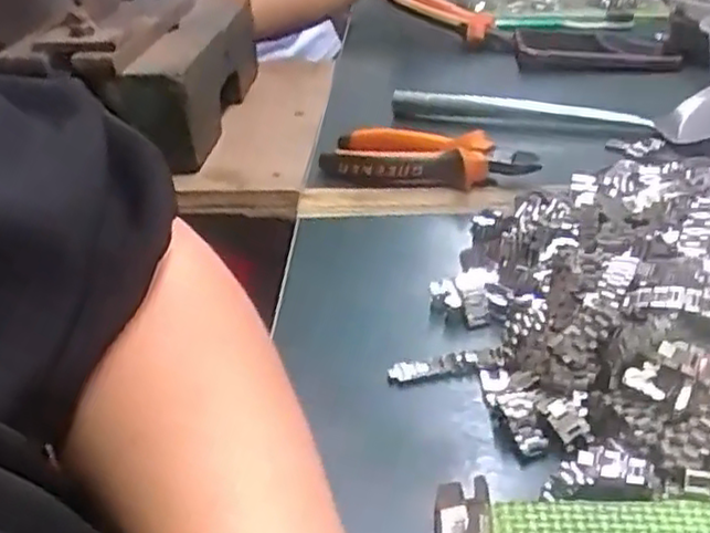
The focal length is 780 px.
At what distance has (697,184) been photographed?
1.440 feet

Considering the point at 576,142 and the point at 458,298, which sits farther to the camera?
the point at 576,142

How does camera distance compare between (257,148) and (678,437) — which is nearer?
(678,437)

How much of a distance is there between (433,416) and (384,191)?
216 mm

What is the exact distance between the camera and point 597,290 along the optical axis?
357 mm

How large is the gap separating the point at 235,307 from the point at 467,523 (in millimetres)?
117

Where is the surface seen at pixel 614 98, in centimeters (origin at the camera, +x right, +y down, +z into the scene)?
(24.8, -16.0, 73.3)

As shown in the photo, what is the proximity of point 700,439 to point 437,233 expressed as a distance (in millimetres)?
227

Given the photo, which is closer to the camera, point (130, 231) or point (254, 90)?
point (130, 231)

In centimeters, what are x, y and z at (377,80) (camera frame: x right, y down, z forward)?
(3.2, -26.5, 111.2)

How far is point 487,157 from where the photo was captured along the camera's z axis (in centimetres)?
54.6

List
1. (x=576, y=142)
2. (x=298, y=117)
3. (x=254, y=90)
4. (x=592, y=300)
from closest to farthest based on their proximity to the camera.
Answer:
1. (x=592, y=300)
2. (x=576, y=142)
3. (x=298, y=117)
4. (x=254, y=90)

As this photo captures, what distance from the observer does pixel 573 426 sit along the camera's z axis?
12.81 inches

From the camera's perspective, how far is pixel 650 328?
1.061 ft

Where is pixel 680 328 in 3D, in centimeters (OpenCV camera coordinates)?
(13.7, 2.6, 32.2)

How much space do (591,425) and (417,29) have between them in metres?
0.69

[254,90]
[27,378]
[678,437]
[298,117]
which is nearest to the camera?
[27,378]

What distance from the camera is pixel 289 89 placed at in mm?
817

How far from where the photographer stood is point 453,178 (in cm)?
53.1

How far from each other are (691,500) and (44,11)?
2.103 ft

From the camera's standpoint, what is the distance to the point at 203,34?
2.246 feet

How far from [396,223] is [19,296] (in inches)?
12.45

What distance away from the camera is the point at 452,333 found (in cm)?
40.7
